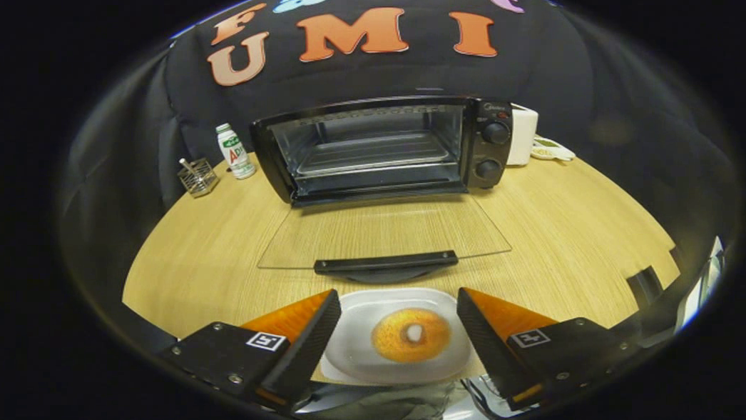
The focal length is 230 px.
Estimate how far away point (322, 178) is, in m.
0.348
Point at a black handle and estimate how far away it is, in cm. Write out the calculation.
Position in the image: (381, 270)
Opposite edges: (320, 274), (456, 264)
Span in pixels = sqrt((456 - 320)^2 + (274 - 264)^2) = 136 px
Actual span: about 13.9 cm
Distance = focal length * actual span / span in pixels = 230 * 13.9 / 136 = 23.5 cm
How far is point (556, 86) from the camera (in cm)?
64.3
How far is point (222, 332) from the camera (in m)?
0.069
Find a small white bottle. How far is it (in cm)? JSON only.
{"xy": [229, 141], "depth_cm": 45.9}
